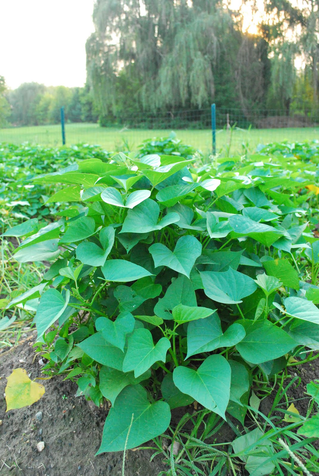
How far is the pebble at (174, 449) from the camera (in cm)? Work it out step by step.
Edges: (177, 441), (170, 453)
True size ≈ 3.9 cm
Apparent size = sqrt((177 - 170)^2 + (453 - 441)^2) = 14 px
Focal length ≈ 320 px
Distance = focal length * true size / apparent size = 320 * 3.9 / 14 = 89.1 cm
